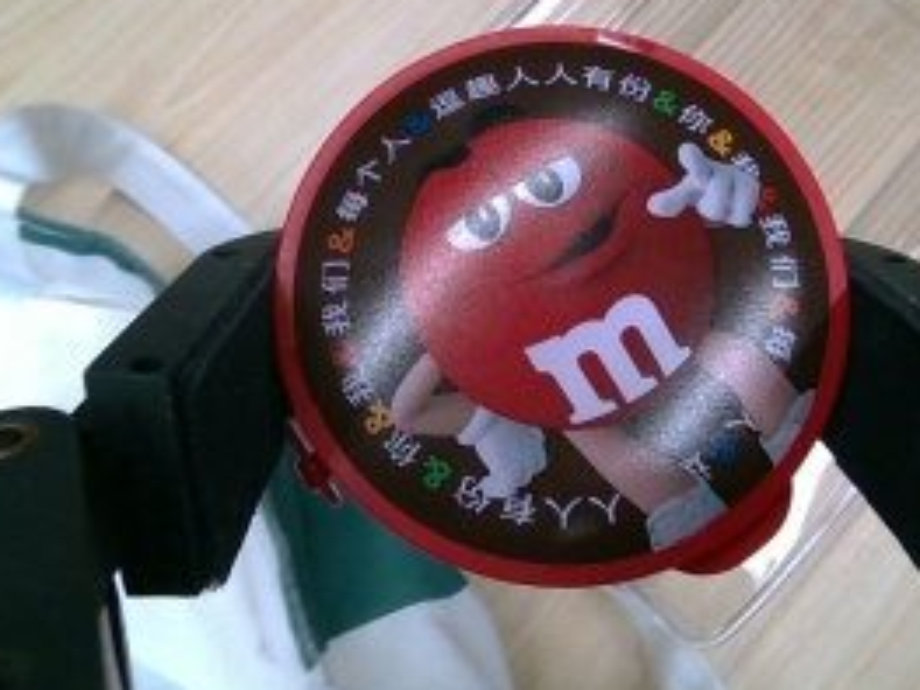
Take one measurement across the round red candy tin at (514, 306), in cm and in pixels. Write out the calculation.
Actual size ≈ 6.1 cm
Edge pixels: (278, 306), (844, 306)
Apparent size = 844 − 278 = 566 px
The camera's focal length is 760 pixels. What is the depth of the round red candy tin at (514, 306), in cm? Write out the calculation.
Depth = focal length × actual size / apparent size = 760 × 6.1 / 566 = 8.2 cm
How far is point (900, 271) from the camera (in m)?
0.09
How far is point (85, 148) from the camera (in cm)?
26.9
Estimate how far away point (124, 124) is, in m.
0.28
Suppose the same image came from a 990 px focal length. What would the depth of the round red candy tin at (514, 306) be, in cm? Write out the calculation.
Depth = focal length × actual size / apparent size = 990 × 6.1 / 566 = 10.7 cm
